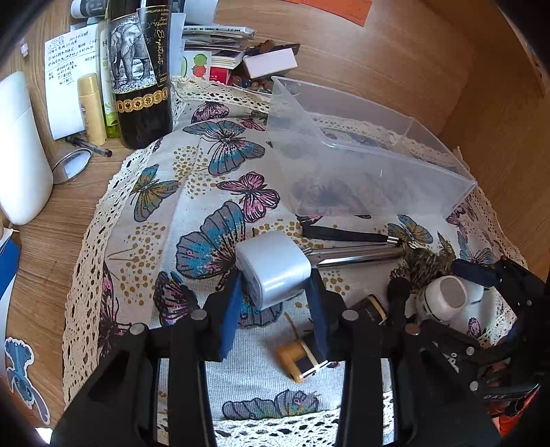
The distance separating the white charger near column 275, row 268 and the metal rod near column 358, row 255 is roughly 8 cm.
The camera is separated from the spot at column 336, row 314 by 8 cm.
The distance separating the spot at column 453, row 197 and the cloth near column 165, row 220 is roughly 31 cm.
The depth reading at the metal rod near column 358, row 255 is 15 cm.
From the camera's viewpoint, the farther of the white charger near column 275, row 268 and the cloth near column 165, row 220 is the cloth.
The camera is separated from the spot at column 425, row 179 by 16 cm.
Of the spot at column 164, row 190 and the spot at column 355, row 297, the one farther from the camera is the spot at column 164, row 190.
